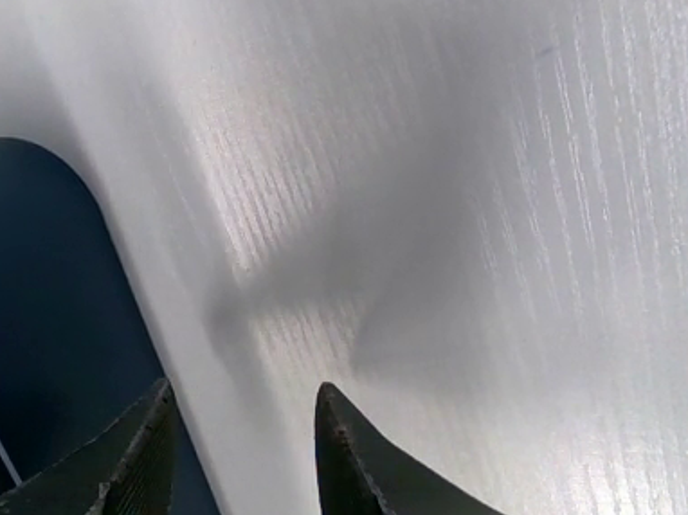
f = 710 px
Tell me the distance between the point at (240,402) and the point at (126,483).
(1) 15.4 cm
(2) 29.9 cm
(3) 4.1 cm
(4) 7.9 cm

(4)

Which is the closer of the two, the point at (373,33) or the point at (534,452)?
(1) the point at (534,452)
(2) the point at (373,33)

(2)

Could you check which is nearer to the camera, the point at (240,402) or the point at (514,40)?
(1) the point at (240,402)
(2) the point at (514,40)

(2)

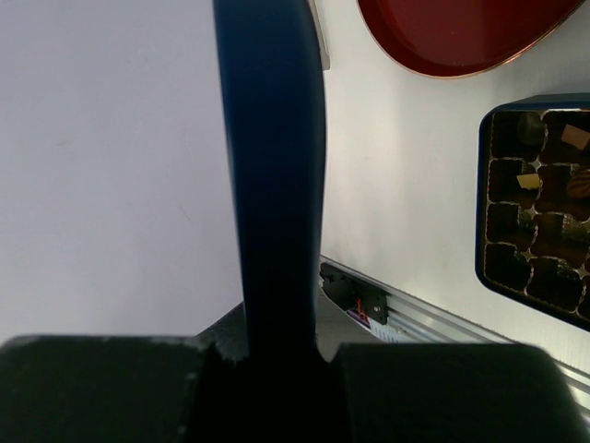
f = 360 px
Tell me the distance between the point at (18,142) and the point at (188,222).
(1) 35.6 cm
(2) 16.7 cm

(1)

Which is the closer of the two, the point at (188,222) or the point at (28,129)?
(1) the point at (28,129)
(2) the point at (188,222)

(1)

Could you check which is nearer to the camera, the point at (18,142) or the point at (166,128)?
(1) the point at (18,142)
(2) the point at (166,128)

(1)

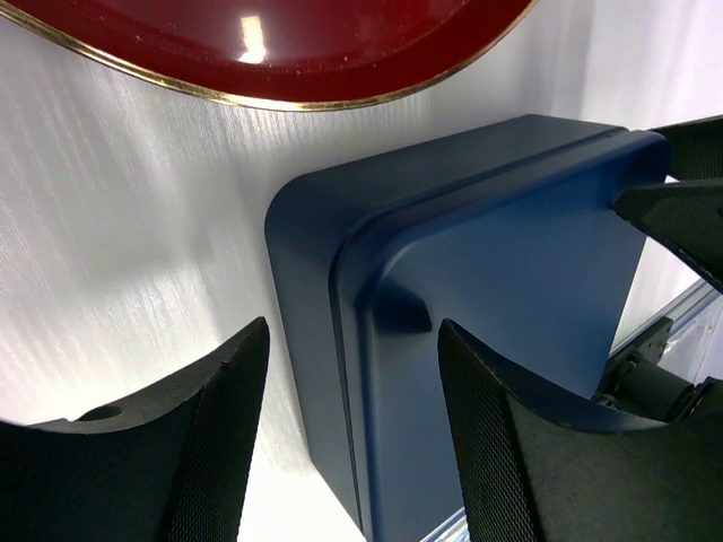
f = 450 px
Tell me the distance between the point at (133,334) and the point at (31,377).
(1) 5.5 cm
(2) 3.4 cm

(2)

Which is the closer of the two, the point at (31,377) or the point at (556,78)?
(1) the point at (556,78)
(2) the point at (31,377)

(2)

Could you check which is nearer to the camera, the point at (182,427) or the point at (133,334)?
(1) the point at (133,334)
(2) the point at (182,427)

(2)

